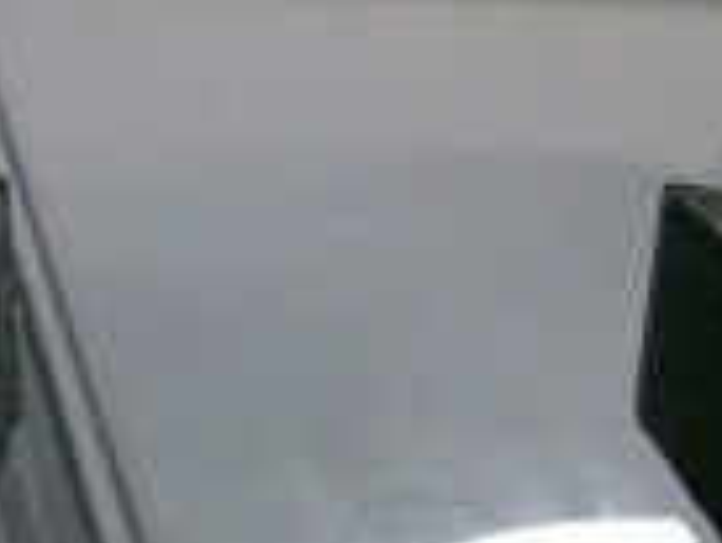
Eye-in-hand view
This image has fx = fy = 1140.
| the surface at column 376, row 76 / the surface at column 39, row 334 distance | 83mm. |
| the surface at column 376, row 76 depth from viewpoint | 190mm. |
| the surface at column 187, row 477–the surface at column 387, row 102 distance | 84mm. |
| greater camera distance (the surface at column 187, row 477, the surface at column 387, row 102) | The surface at column 387, row 102. |
